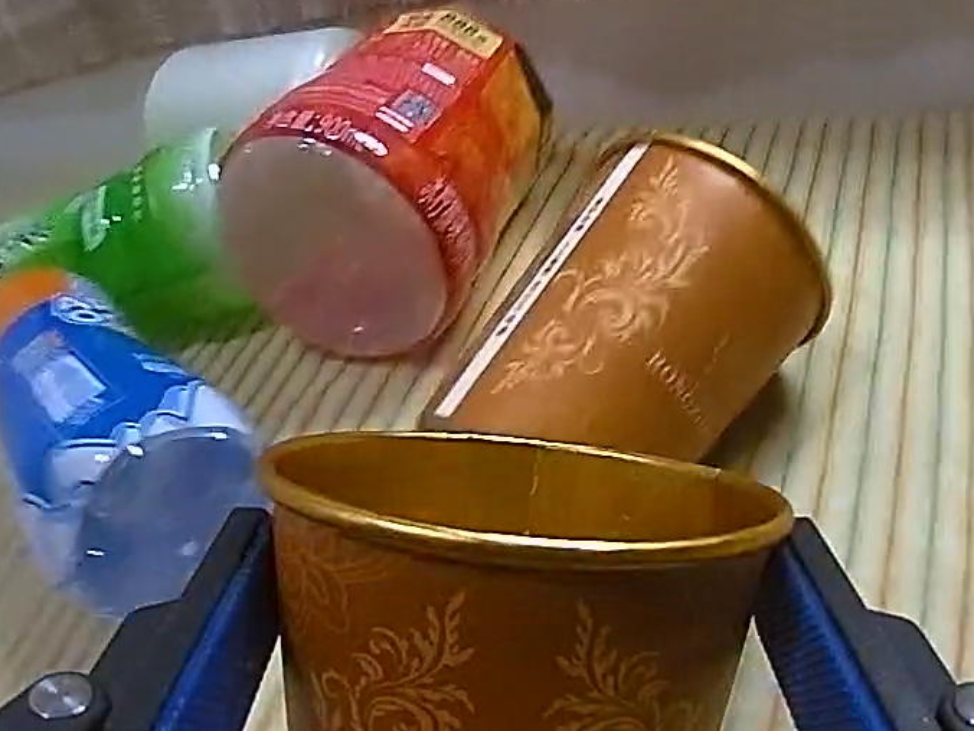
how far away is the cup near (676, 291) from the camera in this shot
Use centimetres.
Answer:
18.7 cm
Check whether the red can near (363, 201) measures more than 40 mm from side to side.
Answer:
yes
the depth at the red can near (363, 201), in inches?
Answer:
9.4 in
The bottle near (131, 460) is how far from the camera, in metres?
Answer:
0.181 m
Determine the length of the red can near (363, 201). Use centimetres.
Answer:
12.0 cm
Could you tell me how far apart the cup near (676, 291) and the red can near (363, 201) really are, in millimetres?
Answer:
95 mm
